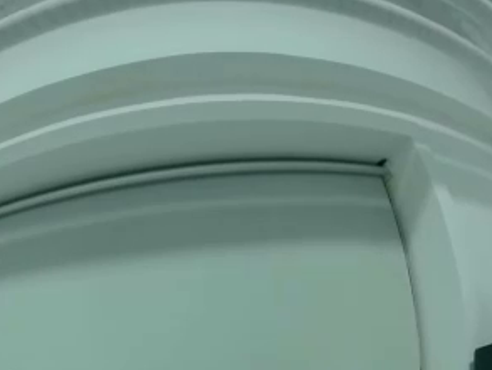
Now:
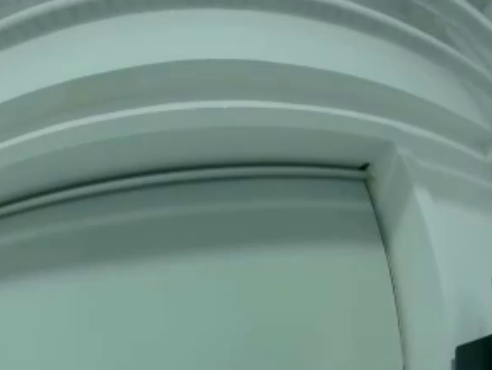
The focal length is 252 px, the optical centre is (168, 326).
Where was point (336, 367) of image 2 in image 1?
[353, 369]
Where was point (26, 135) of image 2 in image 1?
[38, 130]
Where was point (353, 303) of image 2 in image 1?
[370, 303]
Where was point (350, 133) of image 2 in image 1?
[367, 128]
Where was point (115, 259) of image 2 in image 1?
[127, 255]
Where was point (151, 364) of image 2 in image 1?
[163, 361]
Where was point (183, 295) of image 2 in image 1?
[197, 292]
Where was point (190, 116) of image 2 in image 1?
[204, 110]
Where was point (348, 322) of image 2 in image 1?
[365, 322]
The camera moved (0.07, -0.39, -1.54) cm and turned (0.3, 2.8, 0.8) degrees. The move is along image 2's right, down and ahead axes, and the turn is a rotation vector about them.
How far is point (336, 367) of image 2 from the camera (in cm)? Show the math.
Match in image 1: (353, 369)
Lens distortion: too large to triangulate
Depth by eye ≈ 80.3 cm
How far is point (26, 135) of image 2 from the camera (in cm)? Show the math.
Match in image 1: (38, 130)
Lens distortion: too large to triangulate
Depth by eye ≈ 72.0 cm
